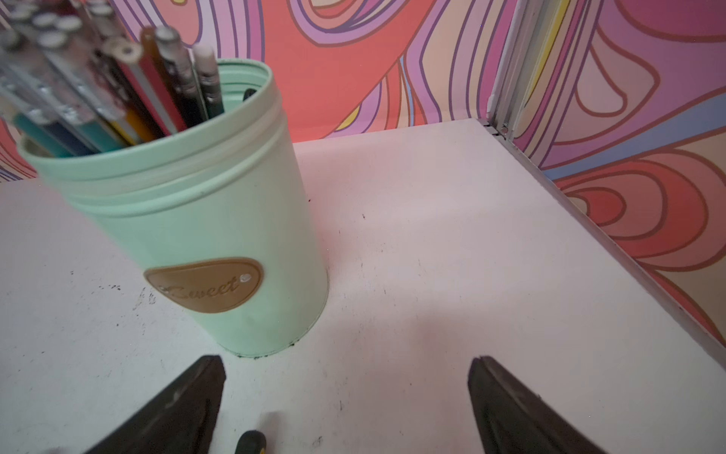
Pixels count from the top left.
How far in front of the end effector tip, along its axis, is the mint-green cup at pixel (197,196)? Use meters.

It's 0.029 meters.

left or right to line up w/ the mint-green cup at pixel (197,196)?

I'm going with left.

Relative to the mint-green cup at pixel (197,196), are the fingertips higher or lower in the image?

The fingertips are lower in the image.

